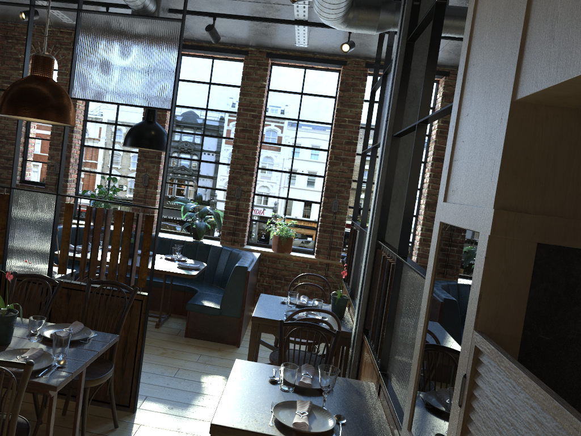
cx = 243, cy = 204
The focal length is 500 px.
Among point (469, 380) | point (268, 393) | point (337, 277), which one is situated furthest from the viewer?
point (337, 277)

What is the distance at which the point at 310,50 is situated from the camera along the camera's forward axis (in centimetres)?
606

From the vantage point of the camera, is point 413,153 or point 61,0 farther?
point 61,0

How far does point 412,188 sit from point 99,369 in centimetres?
208

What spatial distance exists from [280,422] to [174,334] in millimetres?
3283

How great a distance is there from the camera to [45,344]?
101 inches

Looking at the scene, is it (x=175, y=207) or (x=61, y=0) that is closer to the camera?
(x=61, y=0)

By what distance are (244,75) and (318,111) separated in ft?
3.45

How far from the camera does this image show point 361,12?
361cm

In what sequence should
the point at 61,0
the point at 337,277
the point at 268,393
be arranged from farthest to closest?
1. the point at 337,277
2. the point at 61,0
3. the point at 268,393

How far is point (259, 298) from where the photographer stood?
4.14m

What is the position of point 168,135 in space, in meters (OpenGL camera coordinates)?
(-0.50, 0.46, -3.33)

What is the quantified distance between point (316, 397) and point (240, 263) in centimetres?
280

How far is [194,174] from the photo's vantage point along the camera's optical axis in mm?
6680

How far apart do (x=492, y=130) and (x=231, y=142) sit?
208 inches

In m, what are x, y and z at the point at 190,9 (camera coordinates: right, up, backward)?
(-0.54, 1.99, -5.11)

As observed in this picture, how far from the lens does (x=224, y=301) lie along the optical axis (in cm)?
505

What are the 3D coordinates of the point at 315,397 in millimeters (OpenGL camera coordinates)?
(346, -909, -2361)

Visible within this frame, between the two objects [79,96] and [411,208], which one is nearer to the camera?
[411,208]

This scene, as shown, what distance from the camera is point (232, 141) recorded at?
6.60 m

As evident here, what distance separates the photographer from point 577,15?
102 cm

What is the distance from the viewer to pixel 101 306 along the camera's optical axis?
3259 mm

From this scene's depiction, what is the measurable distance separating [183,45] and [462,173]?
5282mm
